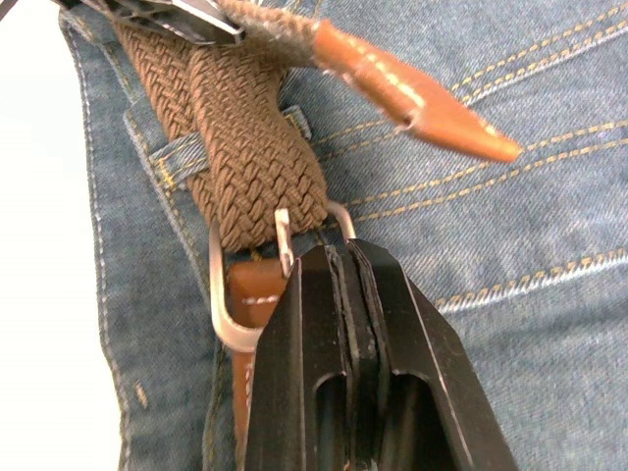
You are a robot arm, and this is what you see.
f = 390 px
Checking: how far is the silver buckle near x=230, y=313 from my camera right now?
10.2 cm
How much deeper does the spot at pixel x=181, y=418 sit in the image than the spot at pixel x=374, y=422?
5.0 cm
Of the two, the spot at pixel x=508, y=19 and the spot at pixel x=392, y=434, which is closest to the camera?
the spot at pixel x=392, y=434
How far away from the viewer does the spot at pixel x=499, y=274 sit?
11.2 cm
